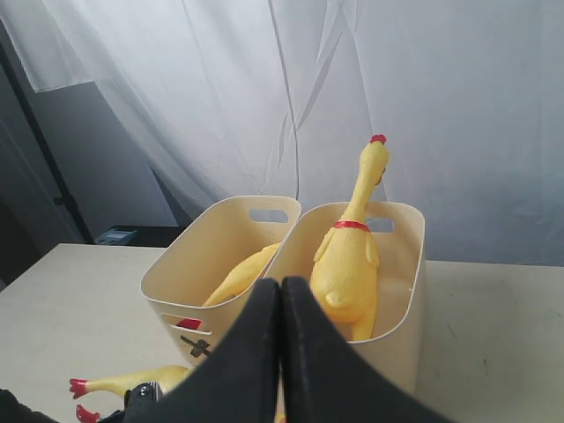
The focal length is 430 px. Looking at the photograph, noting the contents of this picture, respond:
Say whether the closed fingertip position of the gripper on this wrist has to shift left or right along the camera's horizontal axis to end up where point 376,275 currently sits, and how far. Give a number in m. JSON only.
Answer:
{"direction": "right", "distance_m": 0.125}

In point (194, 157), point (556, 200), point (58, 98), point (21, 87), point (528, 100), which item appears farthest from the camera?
point (58, 98)

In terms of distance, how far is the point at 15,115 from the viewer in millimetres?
1407

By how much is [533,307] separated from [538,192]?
213 mm

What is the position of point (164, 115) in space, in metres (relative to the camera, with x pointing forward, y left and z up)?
(0.954, 0.255, 0.171)

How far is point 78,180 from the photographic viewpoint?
4.616 ft

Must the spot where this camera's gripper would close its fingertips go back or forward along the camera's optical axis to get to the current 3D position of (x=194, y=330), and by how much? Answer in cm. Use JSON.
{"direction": "forward", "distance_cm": 44.1}

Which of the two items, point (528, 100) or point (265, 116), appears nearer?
point (528, 100)

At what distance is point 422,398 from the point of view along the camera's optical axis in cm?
50.8

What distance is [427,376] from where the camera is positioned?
1.740ft

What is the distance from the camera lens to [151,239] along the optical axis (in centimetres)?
135.7

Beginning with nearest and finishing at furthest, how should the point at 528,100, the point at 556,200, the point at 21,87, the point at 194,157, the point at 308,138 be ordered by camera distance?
the point at 528,100 → the point at 556,200 → the point at 308,138 → the point at 194,157 → the point at 21,87

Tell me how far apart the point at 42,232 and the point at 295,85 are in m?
1.433

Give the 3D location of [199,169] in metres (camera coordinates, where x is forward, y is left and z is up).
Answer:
(1.010, 0.189, 0.054)

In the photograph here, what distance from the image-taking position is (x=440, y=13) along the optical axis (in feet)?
2.007

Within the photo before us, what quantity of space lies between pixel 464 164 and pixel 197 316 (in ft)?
1.614

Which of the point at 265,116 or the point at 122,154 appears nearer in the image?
the point at 265,116

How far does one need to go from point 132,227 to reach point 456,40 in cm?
116.7

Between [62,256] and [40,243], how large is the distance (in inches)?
36.46

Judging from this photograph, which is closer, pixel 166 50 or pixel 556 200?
pixel 556 200

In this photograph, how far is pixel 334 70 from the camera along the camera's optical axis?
0.727 metres

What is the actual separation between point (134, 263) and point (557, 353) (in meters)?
0.756

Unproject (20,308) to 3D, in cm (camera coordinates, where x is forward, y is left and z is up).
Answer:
(88.8, 52.7, -23.5)

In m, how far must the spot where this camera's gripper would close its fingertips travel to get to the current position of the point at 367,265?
0.449

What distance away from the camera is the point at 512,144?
67.5 cm

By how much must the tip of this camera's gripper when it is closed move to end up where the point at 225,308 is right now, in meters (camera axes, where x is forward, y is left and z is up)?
(0.396, 0.066, -0.106)

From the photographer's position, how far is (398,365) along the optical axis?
1.489ft
